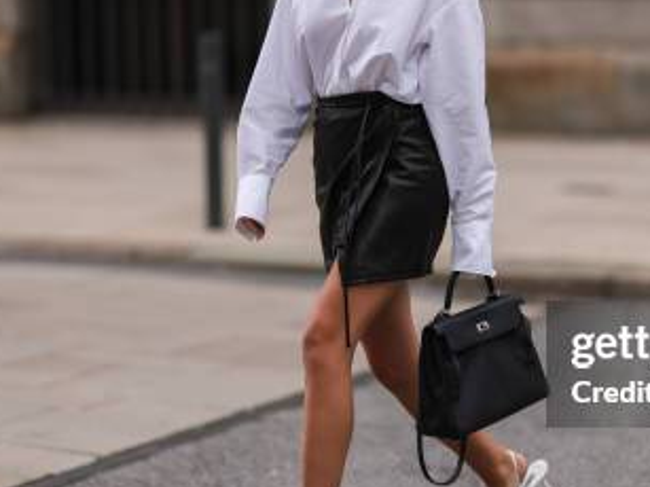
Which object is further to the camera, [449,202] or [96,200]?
[96,200]

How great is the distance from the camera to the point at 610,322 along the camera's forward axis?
576 cm

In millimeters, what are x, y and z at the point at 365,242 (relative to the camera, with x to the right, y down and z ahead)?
(85, -2, 4701)

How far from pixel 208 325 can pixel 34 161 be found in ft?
17.5

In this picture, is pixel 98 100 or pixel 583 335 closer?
pixel 583 335

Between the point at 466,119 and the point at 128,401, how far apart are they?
110 inches

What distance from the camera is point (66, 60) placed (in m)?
16.9

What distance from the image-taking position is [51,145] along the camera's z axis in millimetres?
14845

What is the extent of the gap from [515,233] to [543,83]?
15.0 feet

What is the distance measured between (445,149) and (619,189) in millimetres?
7669

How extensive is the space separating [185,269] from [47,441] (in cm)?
366

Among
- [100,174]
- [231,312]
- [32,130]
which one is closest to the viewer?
[231,312]

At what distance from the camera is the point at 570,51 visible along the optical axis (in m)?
15.0

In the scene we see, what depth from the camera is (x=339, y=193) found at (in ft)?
15.6

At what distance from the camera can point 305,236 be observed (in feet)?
35.0

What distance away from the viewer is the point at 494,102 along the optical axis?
49.7ft

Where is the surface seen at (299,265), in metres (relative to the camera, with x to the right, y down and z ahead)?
(-0.11, 0.10, 9.97)

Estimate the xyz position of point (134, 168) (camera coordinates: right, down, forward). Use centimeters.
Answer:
(-114, -45, 1348)

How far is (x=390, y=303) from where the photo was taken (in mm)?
4907

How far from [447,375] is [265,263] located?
5.43 metres

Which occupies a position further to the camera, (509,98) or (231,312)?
(509,98)

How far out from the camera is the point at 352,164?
472 cm

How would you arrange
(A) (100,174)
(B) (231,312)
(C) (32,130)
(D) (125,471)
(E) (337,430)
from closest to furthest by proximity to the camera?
(E) (337,430), (D) (125,471), (B) (231,312), (A) (100,174), (C) (32,130)
